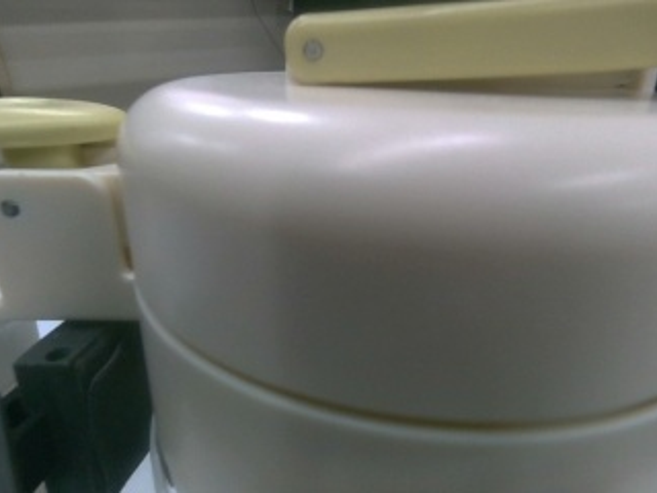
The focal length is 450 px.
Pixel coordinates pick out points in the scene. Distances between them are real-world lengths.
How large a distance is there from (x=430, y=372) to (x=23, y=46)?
1.41 meters

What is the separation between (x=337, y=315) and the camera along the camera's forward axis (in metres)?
0.04

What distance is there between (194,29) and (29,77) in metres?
0.44

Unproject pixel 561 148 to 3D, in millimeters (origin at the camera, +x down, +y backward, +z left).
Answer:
(-9, -41, -22)

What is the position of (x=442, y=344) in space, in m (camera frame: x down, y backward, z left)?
(0.010, -0.044, -0.011)

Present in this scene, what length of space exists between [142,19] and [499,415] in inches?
56.42

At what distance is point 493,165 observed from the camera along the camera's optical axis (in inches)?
1.59

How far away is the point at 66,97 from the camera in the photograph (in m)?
1.22

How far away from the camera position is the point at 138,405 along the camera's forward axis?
0.246ft

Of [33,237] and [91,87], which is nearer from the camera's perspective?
[33,237]

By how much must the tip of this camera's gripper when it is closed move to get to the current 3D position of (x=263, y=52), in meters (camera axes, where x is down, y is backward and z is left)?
(-0.614, -1.288, 0.215)

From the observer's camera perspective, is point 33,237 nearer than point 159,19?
Yes

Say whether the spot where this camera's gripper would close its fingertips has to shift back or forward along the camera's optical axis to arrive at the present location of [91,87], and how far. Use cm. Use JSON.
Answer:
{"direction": "forward", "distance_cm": 113.4}

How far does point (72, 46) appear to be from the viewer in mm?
1184

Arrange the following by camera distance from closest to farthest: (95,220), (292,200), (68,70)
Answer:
(292,200), (95,220), (68,70)

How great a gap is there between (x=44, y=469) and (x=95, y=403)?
1.1cm

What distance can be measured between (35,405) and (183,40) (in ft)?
4.63

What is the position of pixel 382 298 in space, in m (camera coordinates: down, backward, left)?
(0.005, -0.043, -0.005)

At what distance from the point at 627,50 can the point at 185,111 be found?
5.0cm

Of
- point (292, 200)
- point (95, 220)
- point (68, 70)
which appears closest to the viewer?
point (292, 200)

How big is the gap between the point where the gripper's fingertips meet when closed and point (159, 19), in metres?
1.37

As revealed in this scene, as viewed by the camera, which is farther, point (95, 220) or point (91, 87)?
point (91, 87)

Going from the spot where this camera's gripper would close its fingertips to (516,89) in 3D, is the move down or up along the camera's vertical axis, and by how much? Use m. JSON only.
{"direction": "up", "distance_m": 0.027}

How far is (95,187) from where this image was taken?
0.208ft

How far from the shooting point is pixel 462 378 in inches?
1.78

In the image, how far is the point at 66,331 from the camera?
0.07 metres

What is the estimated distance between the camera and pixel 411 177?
4.1 centimetres
